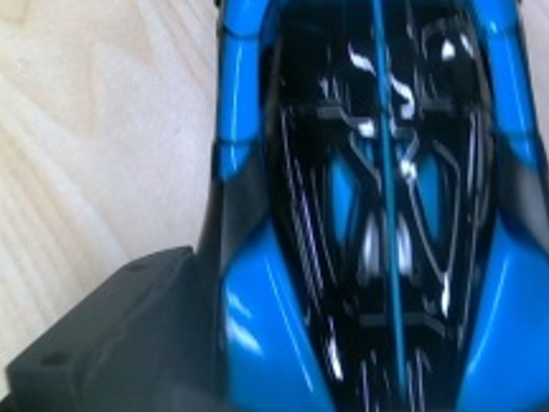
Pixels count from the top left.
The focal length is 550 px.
What depth does the camera see the surface at column 115, row 291 at? Round it. Don't use digits.
eight centimetres
How far is the surface at column 163, row 153 from where the picture was taken? Round it. Don't use digits.
fourteen centimetres
Between the surface at column 499, row 197 and the surface at column 21, row 309, which is at greater depth?
the surface at column 21, row 309
How far away does the surface at column 285, row 192 sit from the point where this was shot? Round it. Don't use digits.
nine centimetres
Depth reading at the surface at column 374, row 219? Round it. Don't use digits.
nine centimetres
